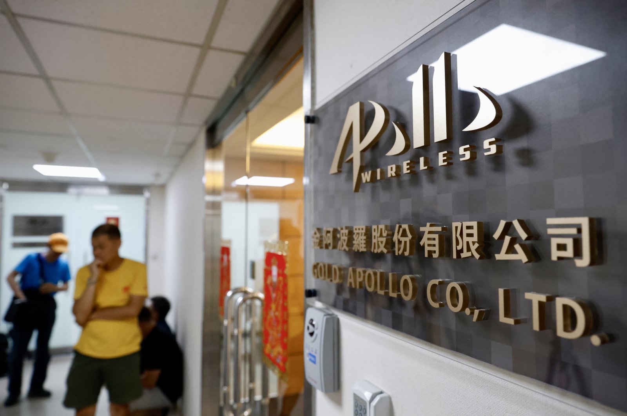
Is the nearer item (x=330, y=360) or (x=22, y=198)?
(x=330, y=360)

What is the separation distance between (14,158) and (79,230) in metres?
2.54

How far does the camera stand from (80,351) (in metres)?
3.16

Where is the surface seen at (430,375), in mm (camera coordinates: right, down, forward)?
(212, 303, 701)

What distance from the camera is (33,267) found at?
16.7 ft

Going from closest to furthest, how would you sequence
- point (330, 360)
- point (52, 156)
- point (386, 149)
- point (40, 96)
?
point (386, 149), point (330, 360), point (40, 96), point (52, 156)

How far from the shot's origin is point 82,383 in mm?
3145

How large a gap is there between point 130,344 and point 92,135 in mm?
1960

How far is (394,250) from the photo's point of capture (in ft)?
2.54

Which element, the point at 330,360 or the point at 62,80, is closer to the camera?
the point at 330,360

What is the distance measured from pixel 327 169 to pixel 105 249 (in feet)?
9.03

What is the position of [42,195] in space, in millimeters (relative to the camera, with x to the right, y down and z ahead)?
(-4729, -222, 6742)

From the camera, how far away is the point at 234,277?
2.51 meters

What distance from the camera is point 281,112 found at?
67.9 inches

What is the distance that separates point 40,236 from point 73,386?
4630 millimetres

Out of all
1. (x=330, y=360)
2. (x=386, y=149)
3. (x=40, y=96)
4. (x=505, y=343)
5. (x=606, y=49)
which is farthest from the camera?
(x=40, y=96)

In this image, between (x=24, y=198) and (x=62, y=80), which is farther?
(x=24, y=198)

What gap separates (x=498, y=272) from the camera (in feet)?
1.81

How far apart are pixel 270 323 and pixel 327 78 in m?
1.11

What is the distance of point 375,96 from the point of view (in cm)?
87

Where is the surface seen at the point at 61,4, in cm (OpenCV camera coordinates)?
(-99, -80, 151)

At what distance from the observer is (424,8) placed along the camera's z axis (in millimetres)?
732

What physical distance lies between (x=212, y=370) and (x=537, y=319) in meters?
3.12
